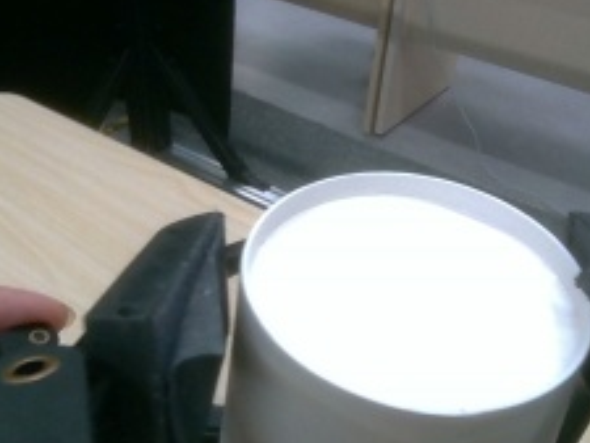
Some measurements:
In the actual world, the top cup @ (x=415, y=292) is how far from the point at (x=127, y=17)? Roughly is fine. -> approx. 53 inches
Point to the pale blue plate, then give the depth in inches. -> I don't see any pale blue plate in this image.
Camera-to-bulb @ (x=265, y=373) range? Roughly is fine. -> I can't spot any bulb.
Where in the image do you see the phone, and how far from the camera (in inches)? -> The camera can't see the phone from here.
